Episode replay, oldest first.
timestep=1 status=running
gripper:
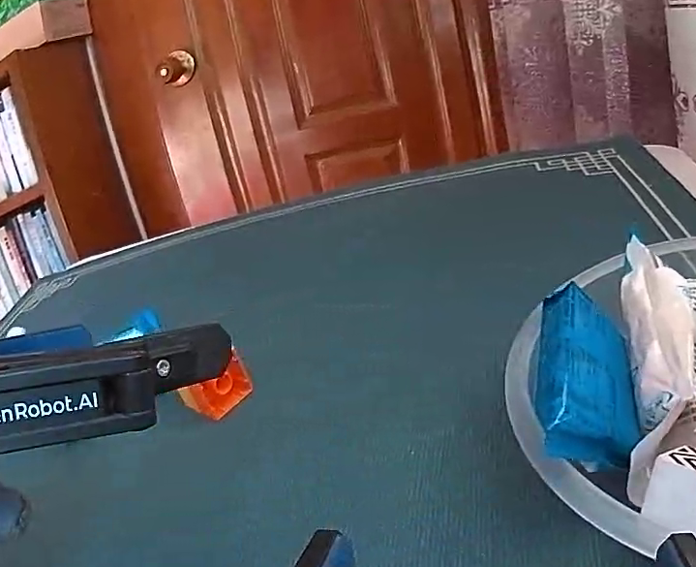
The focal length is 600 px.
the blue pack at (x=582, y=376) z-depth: 20.4 centimetres
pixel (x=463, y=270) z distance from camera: 40.4 centimetres
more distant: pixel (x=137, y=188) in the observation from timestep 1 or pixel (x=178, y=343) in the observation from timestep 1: pixel (x=137, y=188) in the observation from timestep 1
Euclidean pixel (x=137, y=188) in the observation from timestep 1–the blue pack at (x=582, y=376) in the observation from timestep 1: 119.8 centimetres
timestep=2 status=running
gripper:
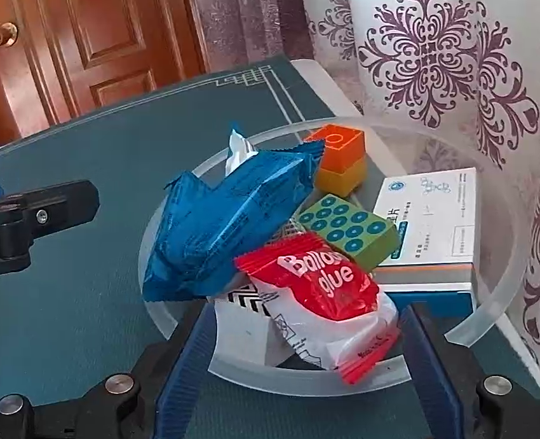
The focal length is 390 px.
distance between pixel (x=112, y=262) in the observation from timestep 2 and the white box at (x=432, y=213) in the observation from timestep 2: 22.2 centimetres
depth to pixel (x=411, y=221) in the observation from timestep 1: 51.0 centimetres
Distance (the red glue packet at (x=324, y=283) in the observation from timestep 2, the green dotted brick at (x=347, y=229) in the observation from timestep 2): 5.6 centimetres
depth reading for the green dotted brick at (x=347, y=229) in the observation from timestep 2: 20.0 centimetres
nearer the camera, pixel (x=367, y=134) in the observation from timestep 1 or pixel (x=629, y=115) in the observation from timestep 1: pixel (x=629, y=115) in the observation from timestep 1
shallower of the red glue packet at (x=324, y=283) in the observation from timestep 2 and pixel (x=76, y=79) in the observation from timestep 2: the red glue packet at (x=324, y=283) in the observation from timestep 2
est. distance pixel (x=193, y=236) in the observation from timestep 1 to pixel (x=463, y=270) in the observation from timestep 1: 36.7 centimetres
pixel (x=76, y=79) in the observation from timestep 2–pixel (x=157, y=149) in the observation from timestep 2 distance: 78.0 centimetres
